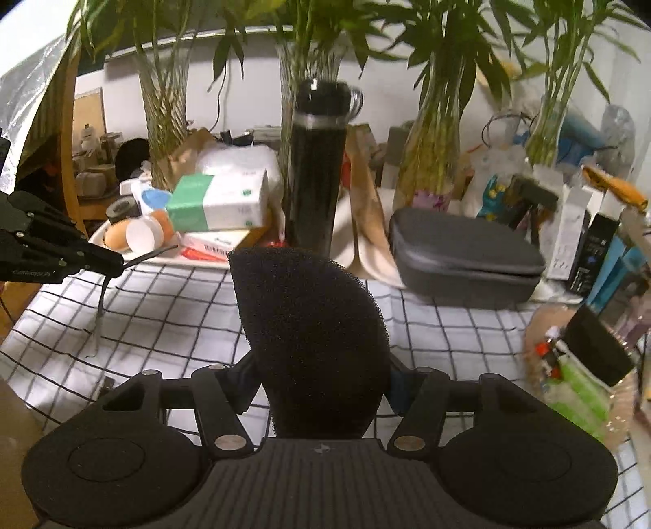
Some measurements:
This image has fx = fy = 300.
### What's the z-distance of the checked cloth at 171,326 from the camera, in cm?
31.5 centimetres

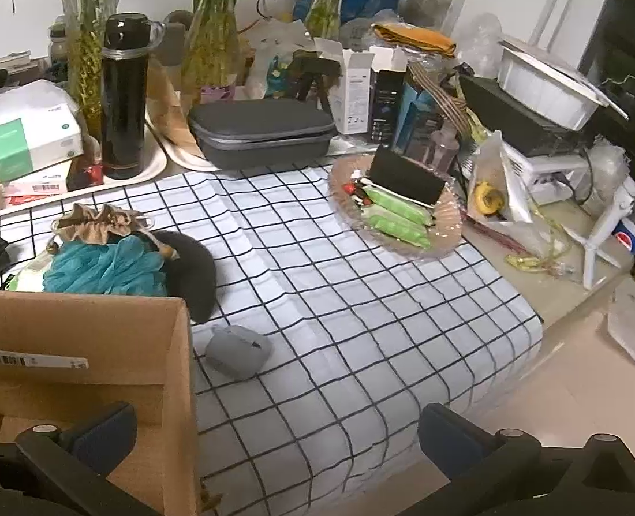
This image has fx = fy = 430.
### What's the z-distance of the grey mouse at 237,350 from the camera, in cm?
40.6 centimetres

